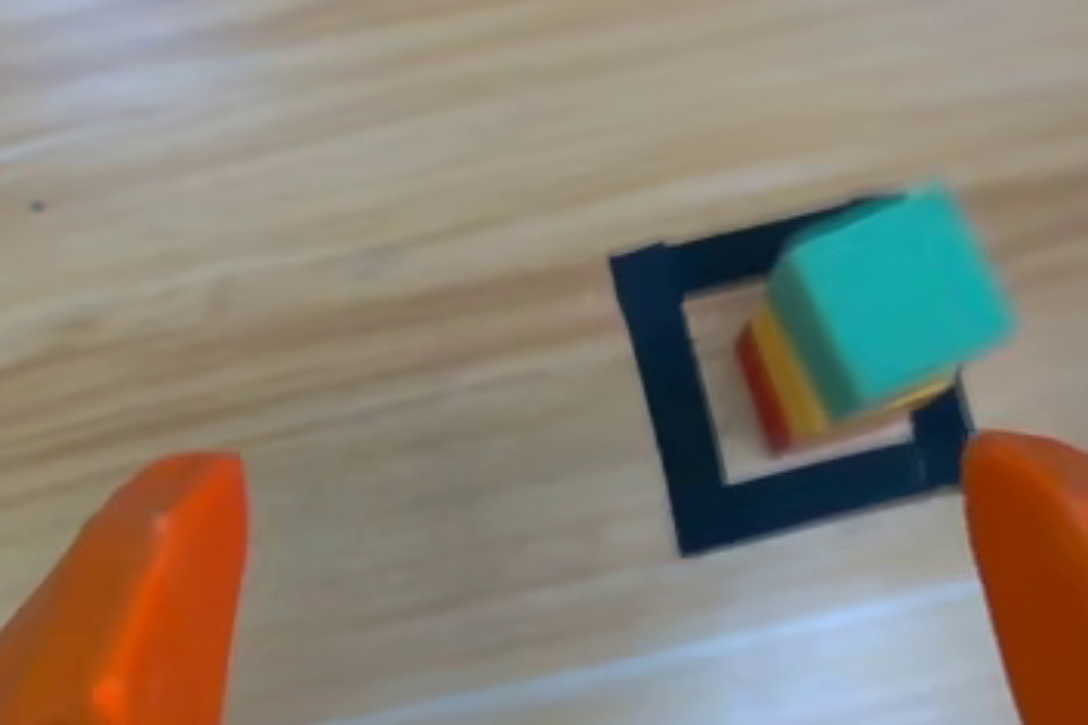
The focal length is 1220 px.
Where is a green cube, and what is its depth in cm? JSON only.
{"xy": [889, 300], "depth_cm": 28.0}
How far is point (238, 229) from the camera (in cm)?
41.7
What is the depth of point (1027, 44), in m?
0.412
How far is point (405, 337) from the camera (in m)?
0.408
